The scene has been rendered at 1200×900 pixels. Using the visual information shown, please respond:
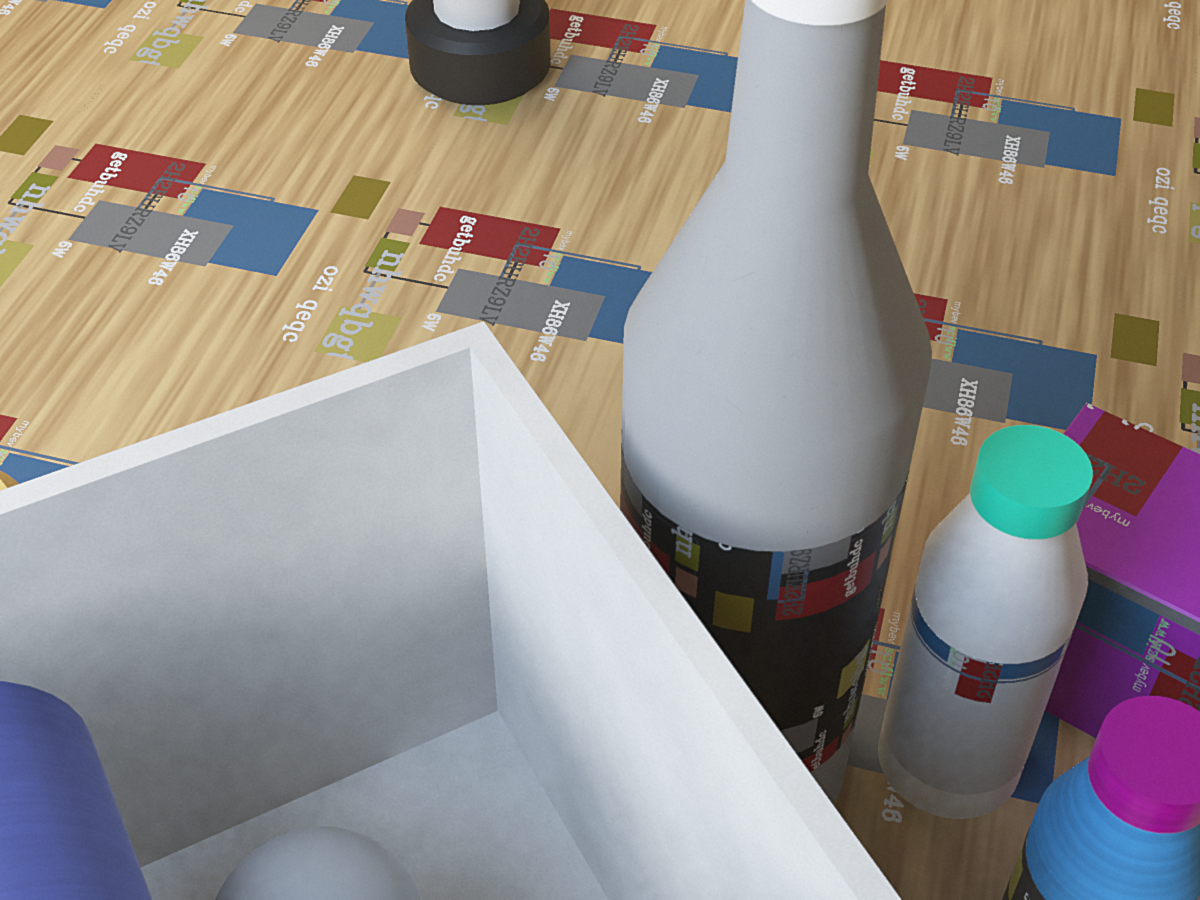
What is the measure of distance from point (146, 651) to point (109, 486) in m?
0.065

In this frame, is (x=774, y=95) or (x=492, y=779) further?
(x=492, y=779)

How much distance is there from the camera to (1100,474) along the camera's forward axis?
515mm

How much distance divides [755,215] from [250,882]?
0.677 feet

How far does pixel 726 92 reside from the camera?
31.21 inches

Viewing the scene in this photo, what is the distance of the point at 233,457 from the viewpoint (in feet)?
1.325

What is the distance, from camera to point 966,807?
0.512 meters

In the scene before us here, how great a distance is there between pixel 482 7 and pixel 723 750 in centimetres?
49.7

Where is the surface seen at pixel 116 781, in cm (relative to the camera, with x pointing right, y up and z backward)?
(-14.0, -9.6, -46.7)

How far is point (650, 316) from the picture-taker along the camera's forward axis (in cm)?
38.4

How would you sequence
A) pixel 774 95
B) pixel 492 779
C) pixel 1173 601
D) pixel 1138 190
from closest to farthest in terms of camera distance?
pixel 774 95 < pixel 1173 601 < pixel 492 779 < pixel 1138 190

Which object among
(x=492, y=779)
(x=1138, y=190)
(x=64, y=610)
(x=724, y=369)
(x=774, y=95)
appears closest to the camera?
(x=774, y=95)

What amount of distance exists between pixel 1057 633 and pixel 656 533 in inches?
4.83

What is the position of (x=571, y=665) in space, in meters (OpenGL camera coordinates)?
(-0.008, -0.059, -0.438)

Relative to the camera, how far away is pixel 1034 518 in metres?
0.422

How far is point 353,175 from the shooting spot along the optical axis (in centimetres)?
74.6

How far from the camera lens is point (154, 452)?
1.289ft

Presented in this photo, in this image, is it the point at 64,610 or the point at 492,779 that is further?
the point at 492,779

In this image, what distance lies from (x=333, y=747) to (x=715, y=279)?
0.225 m

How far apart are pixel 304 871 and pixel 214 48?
533mm

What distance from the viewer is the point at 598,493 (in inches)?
15.13

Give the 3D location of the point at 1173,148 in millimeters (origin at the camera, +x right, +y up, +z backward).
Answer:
(272, 143, -763)
